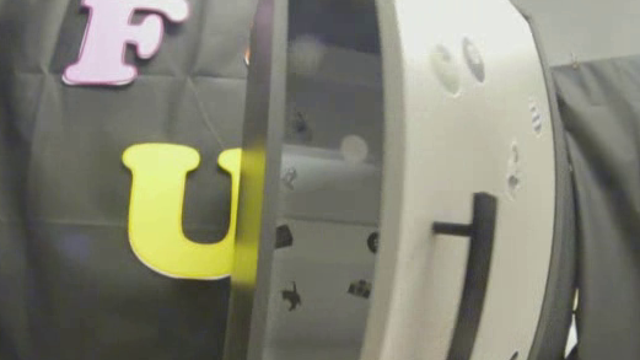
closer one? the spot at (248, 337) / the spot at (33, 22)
the spot at (248, 337)

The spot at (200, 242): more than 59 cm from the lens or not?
yes

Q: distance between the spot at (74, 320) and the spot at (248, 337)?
around 58.1 cm

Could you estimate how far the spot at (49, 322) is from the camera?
around 66.2 cm

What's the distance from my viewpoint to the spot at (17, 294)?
around 64.8 cm

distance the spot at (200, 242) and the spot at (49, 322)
around 41.4 cm

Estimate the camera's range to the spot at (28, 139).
around 72.4 cm

